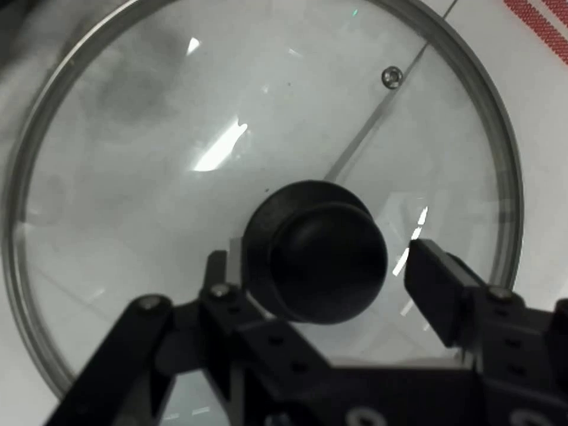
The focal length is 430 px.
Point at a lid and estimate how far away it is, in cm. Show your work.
Position in the image: (215, 101)
Opposite edges: (5, 205), (516, 157)
Apparent span = √((516 − 5)² + (205 − 157)²) = 513 px
Real span ≈ 25.5 cm
Depth = focal length × real span ÷ apparent span = 430 × 25.5 ÷ 513 = 21.4 cm
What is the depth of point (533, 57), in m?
0.23
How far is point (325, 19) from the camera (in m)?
0.21
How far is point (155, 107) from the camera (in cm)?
20.1
